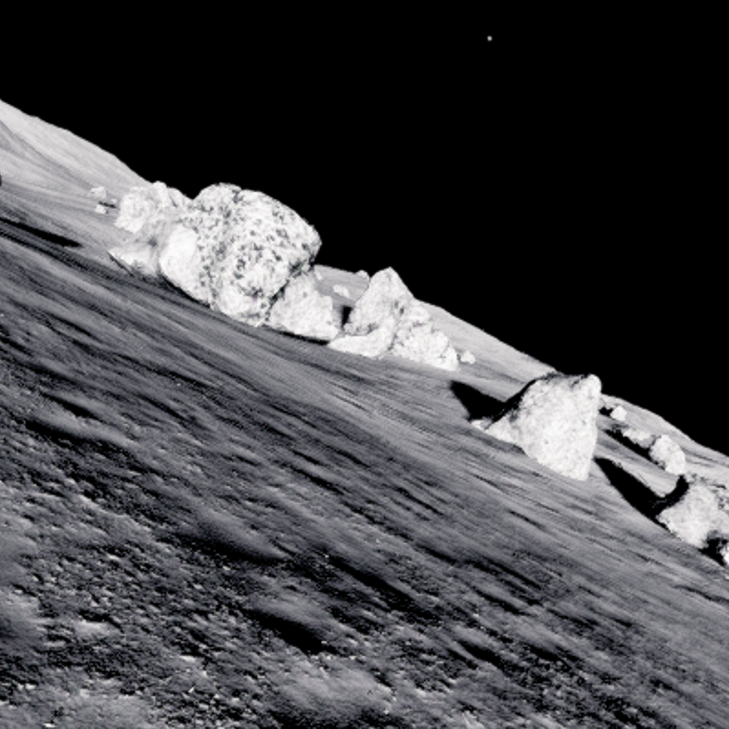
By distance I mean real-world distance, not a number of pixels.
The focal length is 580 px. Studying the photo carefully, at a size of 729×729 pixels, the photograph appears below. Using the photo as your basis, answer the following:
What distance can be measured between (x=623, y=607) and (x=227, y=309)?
2707 cm

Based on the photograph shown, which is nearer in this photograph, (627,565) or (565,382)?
(627,565)

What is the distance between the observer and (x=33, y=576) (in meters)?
3.70

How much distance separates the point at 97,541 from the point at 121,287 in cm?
1961

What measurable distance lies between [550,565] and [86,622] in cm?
978

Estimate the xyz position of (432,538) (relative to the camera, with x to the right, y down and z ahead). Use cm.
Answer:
(110, 273, 913)

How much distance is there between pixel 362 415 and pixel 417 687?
14376 millimetres

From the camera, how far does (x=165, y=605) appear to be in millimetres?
4031

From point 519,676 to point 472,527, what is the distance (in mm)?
5730

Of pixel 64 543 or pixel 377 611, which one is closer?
pixel 64 543

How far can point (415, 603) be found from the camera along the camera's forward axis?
6.21m

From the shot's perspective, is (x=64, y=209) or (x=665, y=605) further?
(x=64, y=209)

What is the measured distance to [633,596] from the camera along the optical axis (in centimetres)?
1199

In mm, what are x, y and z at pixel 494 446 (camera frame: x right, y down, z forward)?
(5778, 3621, 25229)

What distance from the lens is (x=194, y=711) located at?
319 cm

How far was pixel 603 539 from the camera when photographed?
669 inches

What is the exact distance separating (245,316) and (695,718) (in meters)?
30.0

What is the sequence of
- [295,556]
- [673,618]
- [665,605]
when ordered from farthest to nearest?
[665,605], [673,618], [295,556]

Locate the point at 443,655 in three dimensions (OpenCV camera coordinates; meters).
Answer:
(0.74, 2.65, 5.30)

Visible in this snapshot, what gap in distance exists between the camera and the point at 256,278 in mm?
33259

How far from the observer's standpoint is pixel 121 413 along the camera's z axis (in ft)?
25.3

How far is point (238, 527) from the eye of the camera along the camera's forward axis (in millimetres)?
5969

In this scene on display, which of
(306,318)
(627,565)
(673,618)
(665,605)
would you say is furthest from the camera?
(306,318)
